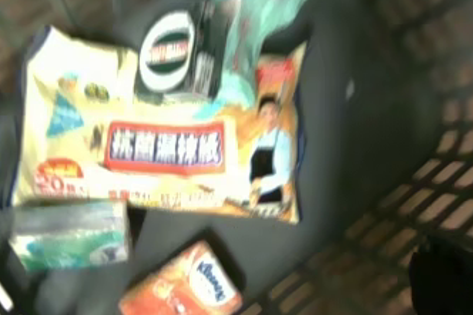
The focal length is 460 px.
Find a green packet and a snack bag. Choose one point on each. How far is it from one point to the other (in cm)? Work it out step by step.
Green packet: at (69, 235), depth ~ 29.6 cm
Snack bag: at (185, 298), depth ~ 32.0 cm
Offset in the image plane ~ 9.0 cm
Depth offset = 32.0 - 29.6 = 2.4 cm
Distance = sqrt(offset in the image plane**2 + depth offset**2) = sqrt(9.0**2 + 2.4**2) = 9.3 cm
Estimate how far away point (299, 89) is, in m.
0.37
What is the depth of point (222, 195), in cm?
32.2
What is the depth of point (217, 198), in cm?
32.3
